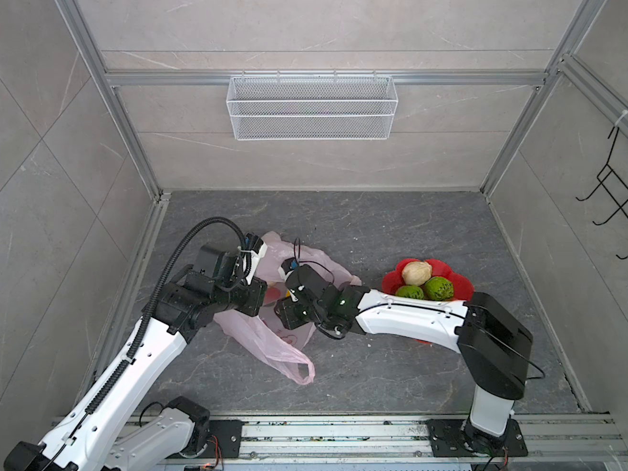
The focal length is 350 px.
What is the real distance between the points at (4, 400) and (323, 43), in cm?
101.8
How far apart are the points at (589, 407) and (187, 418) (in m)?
0.927
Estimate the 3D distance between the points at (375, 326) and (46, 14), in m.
0.993
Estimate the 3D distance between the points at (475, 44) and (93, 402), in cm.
107.5
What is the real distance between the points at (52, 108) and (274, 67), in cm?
53.2
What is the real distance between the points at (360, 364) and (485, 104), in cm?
82.9
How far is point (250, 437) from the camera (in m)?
0.763
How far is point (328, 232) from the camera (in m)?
1.116
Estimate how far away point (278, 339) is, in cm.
68.2
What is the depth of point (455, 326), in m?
0.485
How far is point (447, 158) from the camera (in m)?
1.169
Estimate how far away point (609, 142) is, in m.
0.753
